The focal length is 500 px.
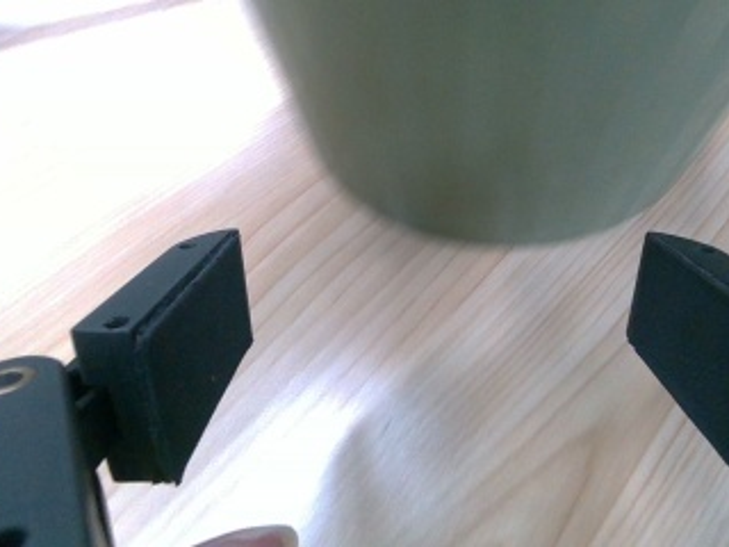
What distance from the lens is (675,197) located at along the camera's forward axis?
16.6cm

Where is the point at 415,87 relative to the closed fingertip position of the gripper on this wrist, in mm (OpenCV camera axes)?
(-3, -40, 11)

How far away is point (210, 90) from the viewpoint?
234 millimetres

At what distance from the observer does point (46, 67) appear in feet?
0.861

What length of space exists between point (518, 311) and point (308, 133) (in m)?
0.103

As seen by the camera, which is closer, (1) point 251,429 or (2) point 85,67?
(1) point 251,429

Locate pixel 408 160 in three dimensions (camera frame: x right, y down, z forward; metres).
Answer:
(0.013, -0.033, 0.143)

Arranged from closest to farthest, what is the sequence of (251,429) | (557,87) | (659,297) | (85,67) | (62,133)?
(659,297) < (557,87) < (251,429) < (62,133) < (85,67)

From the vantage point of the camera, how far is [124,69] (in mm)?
252

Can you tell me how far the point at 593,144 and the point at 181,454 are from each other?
0.116 metres

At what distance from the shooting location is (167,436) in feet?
0.233

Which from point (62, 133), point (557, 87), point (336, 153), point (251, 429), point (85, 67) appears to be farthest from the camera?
point (85, 67)

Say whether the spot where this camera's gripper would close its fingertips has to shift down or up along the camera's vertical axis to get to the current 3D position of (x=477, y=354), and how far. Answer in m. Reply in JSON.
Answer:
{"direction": "down", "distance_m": 0.029}

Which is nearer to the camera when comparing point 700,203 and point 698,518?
point 698,518

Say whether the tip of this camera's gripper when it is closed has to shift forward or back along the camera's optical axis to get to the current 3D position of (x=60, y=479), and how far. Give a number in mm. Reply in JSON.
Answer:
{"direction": "back", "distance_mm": 56}

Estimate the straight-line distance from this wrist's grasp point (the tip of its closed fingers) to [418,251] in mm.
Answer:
63

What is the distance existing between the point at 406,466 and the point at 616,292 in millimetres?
84

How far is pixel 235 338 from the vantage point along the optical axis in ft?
0.299

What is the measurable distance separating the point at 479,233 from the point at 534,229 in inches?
0.70

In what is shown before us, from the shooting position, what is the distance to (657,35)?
0.095 meters

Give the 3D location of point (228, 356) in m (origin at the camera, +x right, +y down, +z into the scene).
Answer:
(-0.023, 0.015, 0.089)

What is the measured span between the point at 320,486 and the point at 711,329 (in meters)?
0.104

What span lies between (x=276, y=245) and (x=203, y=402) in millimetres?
104

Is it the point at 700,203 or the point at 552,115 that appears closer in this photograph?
the point at 552,115

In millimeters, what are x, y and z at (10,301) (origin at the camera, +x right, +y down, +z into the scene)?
(-124, 10, 186)

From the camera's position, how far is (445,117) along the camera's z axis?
0.122 metres

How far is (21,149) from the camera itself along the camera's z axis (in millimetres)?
230
